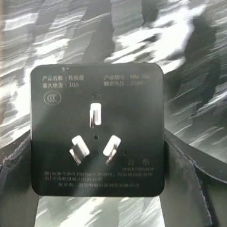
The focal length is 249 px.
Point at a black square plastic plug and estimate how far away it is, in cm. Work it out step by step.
Pixel: (98, 100)
Edges: (30, 131), (163, 129)
Size in pixels = √((163 − 30)² + (131 − 129)²) = 133 px
Actual size ≈ 6.0 cm
Distance from the camera = focal length × actual size ÷ size in pixels = 249 × 6.0 ÷ 133 = 11.2 cm
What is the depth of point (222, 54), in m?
0.206
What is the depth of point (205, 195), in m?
0.072
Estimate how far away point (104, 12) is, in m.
0.262
